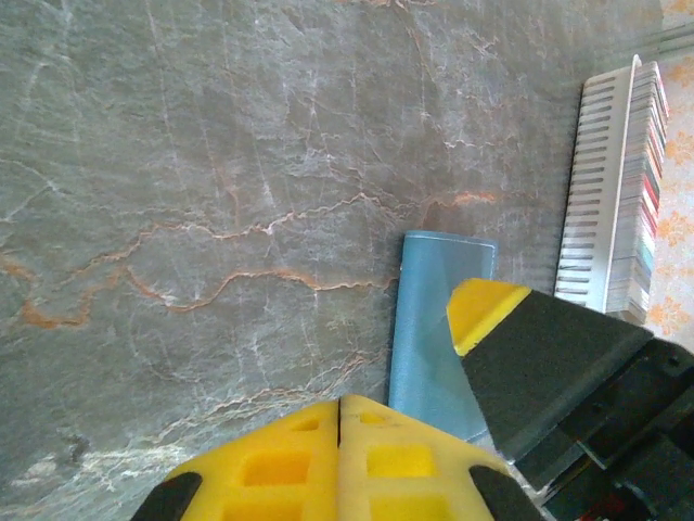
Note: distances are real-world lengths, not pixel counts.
[request] Now find how far the spot at pixel (329, 418) is from the spot at pixel (84, 486). A rough figure will do.
[reply] approx 72 mm
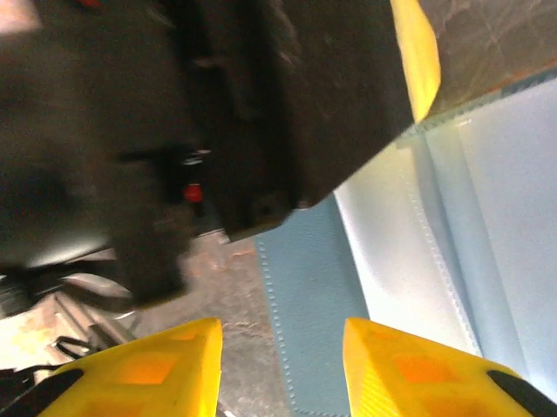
[request] Now find how far the spot at pixel (332, 105) is from the spot at pixel (335, 114). A rough figure will do.
[reply] approx 2 mm
